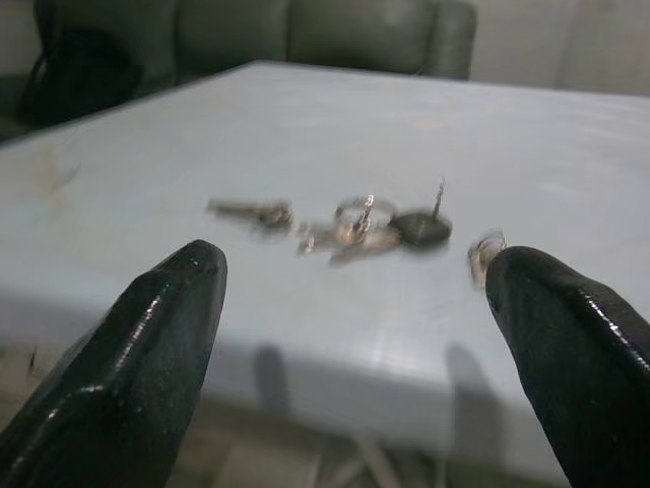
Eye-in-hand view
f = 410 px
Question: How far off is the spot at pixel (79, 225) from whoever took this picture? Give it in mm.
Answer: 255 mm

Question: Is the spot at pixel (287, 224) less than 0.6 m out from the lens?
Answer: Yes

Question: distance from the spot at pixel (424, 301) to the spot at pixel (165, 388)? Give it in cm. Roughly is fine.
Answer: 16 cm

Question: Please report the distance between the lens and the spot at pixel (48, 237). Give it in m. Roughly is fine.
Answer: 0.24 m

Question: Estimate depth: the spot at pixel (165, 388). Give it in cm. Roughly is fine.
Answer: 7 cm

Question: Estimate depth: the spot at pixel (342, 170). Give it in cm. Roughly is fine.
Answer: 36 cm

